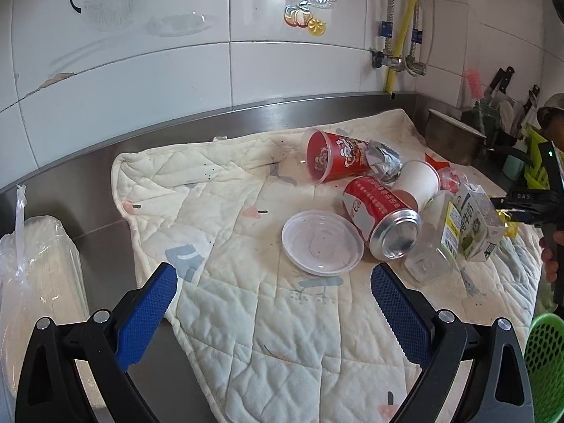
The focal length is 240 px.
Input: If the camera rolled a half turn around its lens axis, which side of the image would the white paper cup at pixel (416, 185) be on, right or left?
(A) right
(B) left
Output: (B)
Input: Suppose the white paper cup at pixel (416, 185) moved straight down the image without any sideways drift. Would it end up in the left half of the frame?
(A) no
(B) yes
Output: (A)
